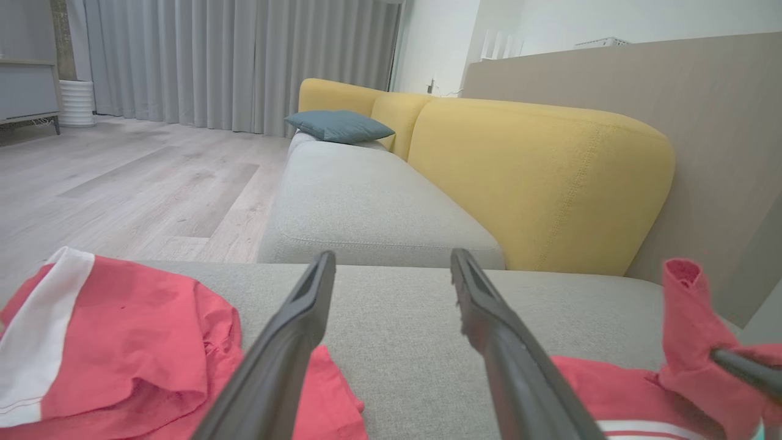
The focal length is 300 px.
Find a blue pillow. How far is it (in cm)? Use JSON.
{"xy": [346, 127], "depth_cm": 162.0}
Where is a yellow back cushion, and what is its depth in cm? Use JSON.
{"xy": [555, 172], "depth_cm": 65.9}
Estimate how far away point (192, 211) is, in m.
1.336
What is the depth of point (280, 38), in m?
3.048
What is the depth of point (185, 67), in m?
2.944
